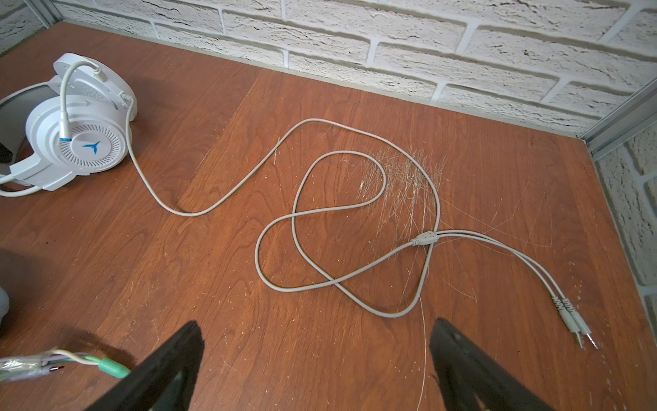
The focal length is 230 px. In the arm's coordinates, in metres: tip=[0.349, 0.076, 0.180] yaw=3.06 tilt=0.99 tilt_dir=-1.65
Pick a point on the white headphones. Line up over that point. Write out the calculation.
White headphones: pixel (76, 133)
Where the gripper would land: (312, 338)
Gap right in the image ≈ -0.287 m
Gap up in the image ≈ 0.205 m
Image right, in the arm's axes = (cos(yaw), sin(yaw)) = (cos(3.06), sin(3.06)) = (-0.997, 0.082)
Image up, in the arm's axes = (-sin(yaw), cos(yaw)) = (-0.082, -0.997)
Move = gap right * image right + gap up * image up = -0.287 * (-0.997, 0.082) + 0.205 * (-0.082, -0.997) = (0.269, -0.228) m
New position = tip + move = (0.349, 0.076) + (0.269, -0.228) = (0.618, -0.152) m
Distance to move = sqrt(0.269^2 + (-0.228)^2) = 0.353 m
Lined up already (within 0.02 m)? 0.353 >= 0.02, so no
